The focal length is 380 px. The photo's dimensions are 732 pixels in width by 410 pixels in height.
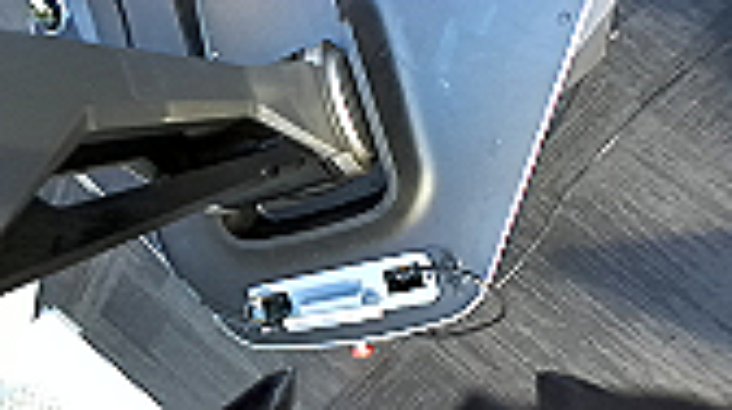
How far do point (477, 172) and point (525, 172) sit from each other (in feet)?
0.133

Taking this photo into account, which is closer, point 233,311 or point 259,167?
point 259,167

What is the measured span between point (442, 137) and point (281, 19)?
21.5 centimetres

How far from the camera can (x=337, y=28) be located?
1.246 ft

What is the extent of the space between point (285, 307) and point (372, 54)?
0.915ft

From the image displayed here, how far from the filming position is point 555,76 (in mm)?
314

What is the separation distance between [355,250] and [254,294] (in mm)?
135

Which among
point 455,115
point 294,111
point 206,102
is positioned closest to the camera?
point 206,102

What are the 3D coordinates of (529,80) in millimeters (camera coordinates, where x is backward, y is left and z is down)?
(-323, -148, -109)

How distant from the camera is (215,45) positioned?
0.434 m

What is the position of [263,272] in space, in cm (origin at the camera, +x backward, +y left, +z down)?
(-43.3, 10.5, 7.3)

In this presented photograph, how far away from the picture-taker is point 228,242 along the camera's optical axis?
0.434 meters

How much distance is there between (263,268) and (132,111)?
0.999 ft

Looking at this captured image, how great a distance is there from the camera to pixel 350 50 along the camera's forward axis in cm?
35.1

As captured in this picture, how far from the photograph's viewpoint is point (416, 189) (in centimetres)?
36.4

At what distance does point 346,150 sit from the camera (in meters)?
0.324

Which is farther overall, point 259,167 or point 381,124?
point 381,124

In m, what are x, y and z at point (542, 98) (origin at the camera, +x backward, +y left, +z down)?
(-0.321, -0.158, -0.093)

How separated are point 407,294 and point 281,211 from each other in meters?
0.167

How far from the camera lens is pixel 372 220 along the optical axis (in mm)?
370

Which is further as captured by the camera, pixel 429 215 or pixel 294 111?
pixel 429 215

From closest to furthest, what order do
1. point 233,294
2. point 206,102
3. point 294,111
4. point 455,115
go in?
point 206,102
point 294,111
point 455,115
point 233,294

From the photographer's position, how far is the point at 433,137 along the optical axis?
0.355 meters
